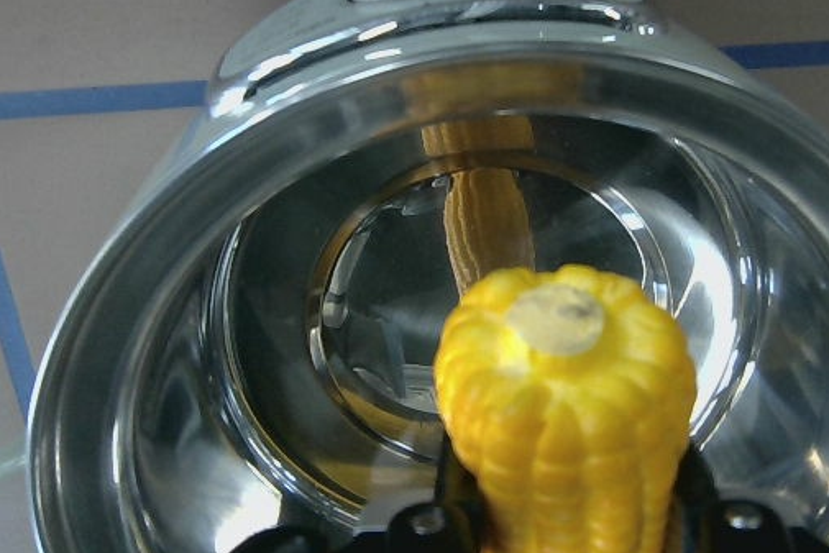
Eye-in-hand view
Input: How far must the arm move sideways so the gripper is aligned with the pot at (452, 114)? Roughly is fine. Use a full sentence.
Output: The TCP must translate sideways to align with the pot at (452, 114), by 2 centimeters left.
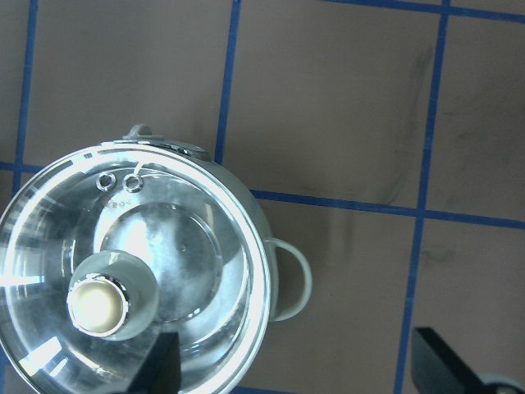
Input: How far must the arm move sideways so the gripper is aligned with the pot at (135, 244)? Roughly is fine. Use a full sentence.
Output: The TCP must translate sideways to align with the pot at (135, 244), by 14 centimeters left.
